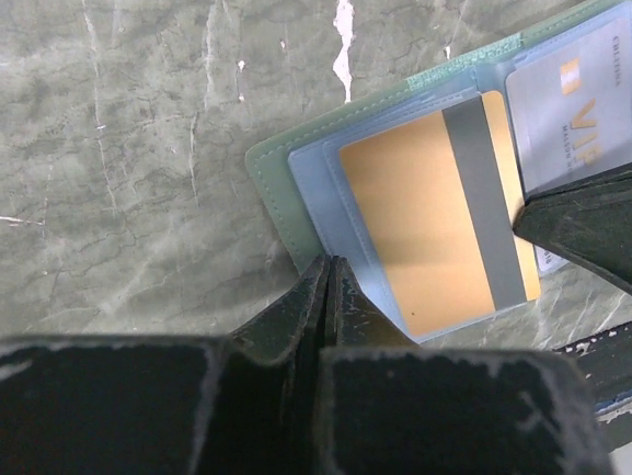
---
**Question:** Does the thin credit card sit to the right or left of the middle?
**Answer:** right

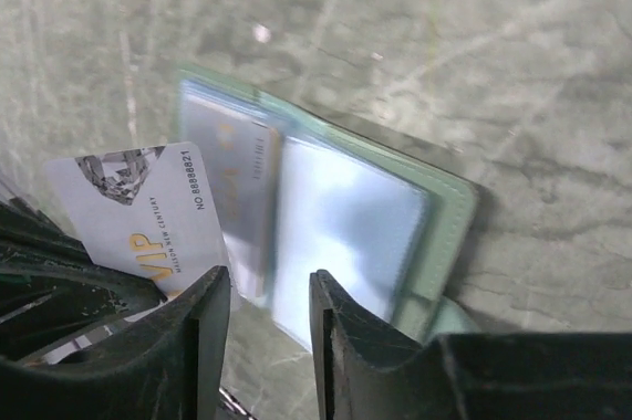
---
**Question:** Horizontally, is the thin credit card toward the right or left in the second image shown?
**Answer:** left

